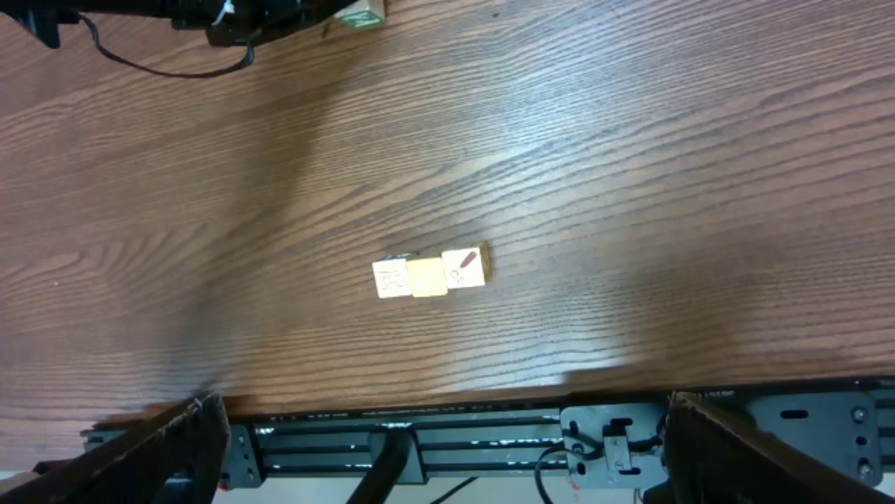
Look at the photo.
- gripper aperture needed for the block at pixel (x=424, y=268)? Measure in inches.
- 1.1in
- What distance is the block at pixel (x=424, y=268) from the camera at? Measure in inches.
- 14.2in
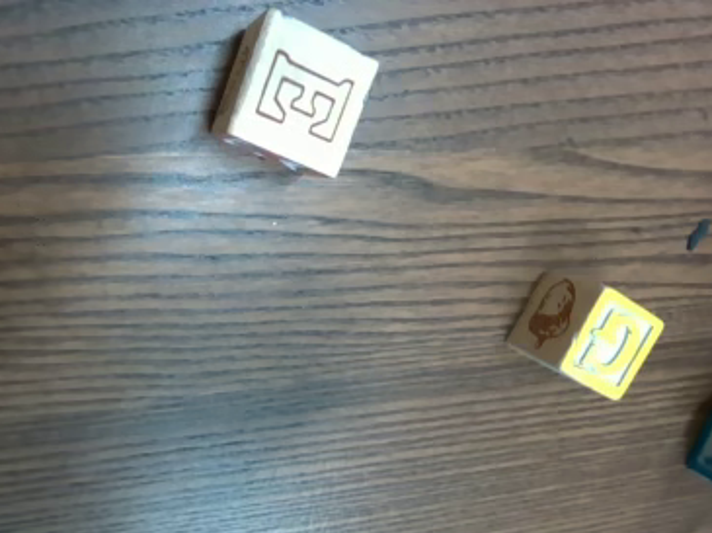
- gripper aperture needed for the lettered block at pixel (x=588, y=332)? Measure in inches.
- 1.6in
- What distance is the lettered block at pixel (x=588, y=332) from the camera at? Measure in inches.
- 7.7in
